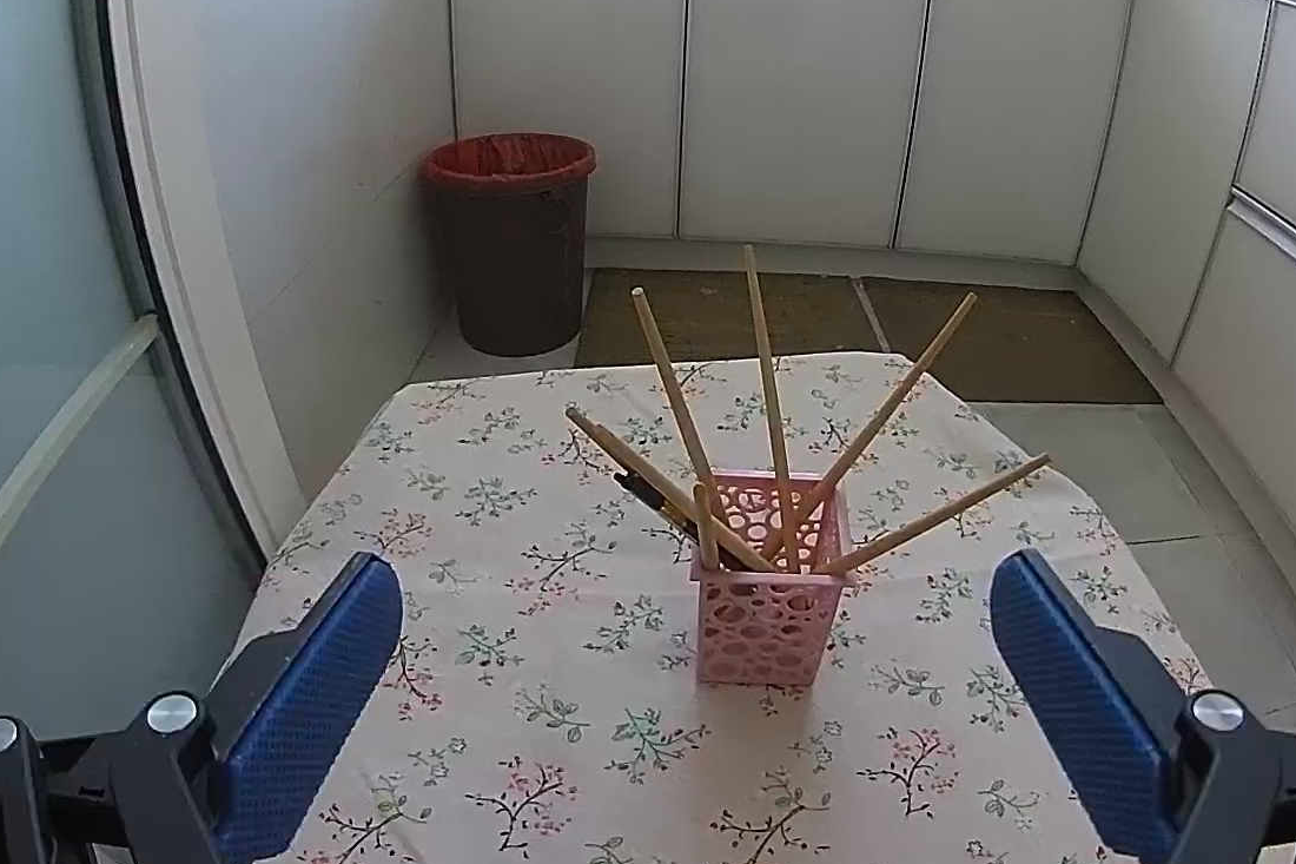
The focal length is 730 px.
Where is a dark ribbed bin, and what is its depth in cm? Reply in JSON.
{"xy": [513, 192], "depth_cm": 95.3}
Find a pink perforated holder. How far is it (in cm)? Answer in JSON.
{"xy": [761, 622], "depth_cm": 34.1}
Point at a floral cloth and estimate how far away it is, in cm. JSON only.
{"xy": [566, 863], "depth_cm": 28.2}
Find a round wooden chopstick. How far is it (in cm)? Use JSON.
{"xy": [906, 533], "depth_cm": 29.4}
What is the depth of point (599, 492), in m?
0.504
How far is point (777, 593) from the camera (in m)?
0.327
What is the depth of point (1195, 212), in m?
0.938
